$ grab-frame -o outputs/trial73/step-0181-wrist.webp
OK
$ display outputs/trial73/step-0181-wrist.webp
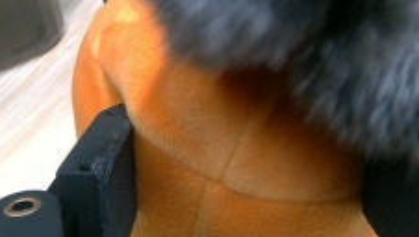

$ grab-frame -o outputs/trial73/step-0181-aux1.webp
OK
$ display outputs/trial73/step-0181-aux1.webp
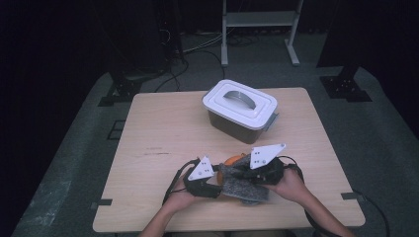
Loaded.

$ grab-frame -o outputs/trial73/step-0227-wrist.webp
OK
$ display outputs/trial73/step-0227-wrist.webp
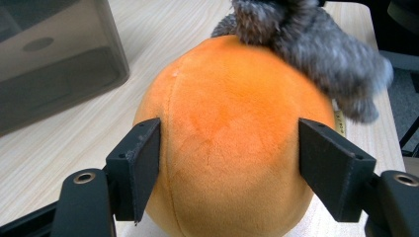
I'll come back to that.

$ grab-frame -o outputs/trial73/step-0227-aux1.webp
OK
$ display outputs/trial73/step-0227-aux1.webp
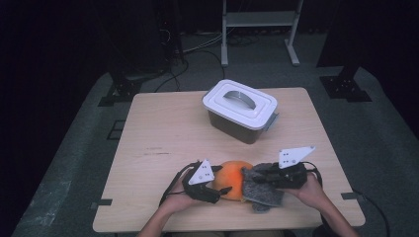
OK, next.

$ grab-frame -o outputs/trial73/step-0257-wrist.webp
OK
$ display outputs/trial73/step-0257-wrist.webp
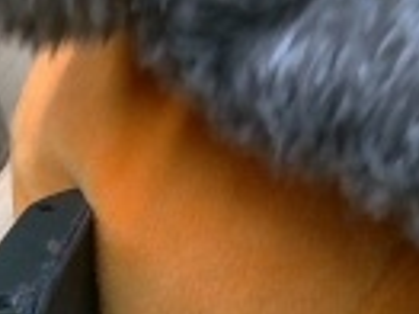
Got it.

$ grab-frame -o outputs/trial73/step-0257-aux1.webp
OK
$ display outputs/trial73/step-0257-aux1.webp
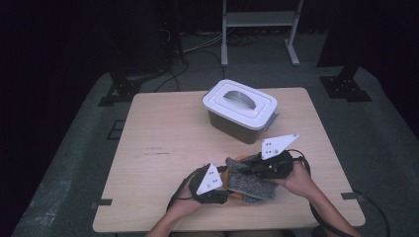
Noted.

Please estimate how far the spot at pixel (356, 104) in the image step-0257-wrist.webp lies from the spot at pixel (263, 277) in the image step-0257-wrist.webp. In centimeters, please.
Just about 2.7 cm.
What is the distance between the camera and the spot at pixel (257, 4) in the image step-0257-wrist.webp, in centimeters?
6.5 cm from the camera.
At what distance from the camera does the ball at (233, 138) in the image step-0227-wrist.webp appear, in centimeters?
8.3 cm from the camera.
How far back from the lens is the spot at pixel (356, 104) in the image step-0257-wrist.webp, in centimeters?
About 6.6 cm from the camera.
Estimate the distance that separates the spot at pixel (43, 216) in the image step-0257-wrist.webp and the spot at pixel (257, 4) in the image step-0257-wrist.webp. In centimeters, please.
Roughly 4.3 cm in a straight line.
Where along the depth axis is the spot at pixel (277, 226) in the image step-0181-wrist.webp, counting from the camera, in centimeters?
That's 8.7 cm.
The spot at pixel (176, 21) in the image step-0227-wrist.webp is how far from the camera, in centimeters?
Depth: 37.9 cm.
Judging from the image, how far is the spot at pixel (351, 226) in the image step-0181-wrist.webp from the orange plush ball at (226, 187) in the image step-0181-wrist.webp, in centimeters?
About 3.0 cm.
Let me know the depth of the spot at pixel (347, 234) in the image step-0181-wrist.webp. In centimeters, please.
9.1 cm or so.
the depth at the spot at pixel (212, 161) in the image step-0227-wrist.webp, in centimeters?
The camera is 8.1 cm from the spot at pixel (212, 161) in the image step-0227-wrist.webp.
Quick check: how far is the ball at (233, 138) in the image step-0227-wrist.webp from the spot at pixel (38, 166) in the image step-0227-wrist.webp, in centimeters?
Estimated: 20.6 cm.
